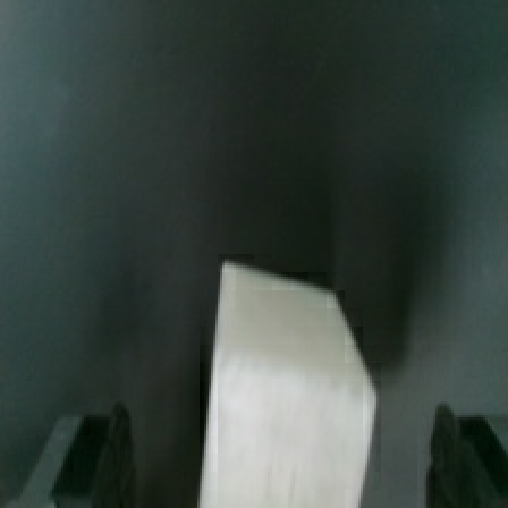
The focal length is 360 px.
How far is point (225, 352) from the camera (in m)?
0.066
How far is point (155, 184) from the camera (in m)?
0.088
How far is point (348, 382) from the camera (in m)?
0.067
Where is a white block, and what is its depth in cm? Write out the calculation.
Position in the image: (284, 386)
Edge pixels: (212, 384), (374, 399)
Size in the image = √((374 - 212)² + (399 - 384)²) = 163 px
True size ≈ 3.0 cm
Depth = focal length × true size / size in the image = 360 × 3.0 / 163 = 6.6 cm
